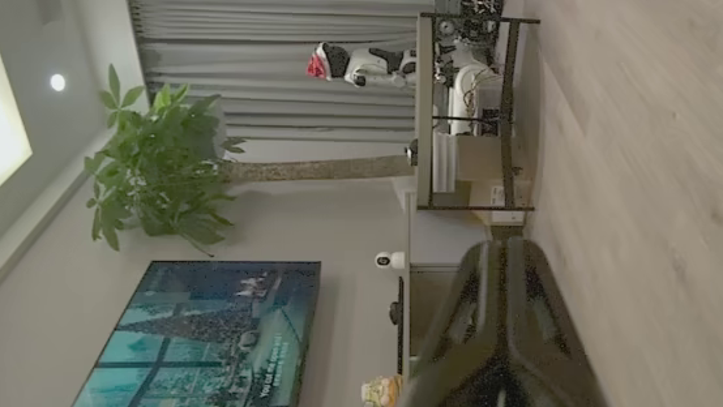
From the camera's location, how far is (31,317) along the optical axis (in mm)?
2958

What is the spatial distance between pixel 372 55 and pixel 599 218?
2194 mm

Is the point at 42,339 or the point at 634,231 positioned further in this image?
the point at 42,339

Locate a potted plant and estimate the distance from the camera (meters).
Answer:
[157,168], 3.281 meters

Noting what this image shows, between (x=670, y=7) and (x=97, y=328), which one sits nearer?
(x=670, y=7)

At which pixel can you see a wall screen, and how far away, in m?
(182, 393), 2.428 m

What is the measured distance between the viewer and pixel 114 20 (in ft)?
13.166

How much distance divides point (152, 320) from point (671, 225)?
2.132m

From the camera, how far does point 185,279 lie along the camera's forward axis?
2944 mm

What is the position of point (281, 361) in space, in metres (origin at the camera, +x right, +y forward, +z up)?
(-0.269, 2.485, -0.565)

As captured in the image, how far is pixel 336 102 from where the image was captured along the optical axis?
4029 millimetres

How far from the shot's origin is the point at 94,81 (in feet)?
13.763

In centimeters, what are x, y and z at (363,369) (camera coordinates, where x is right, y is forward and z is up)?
(1.9, 250.9, -61.5)

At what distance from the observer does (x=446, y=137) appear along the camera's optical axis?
2752mm

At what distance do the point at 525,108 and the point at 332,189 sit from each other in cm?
122.4

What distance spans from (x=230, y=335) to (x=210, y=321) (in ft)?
0.432

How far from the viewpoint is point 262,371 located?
2462 mm

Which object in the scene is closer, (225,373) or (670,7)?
(670,7)

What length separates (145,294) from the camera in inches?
113.43
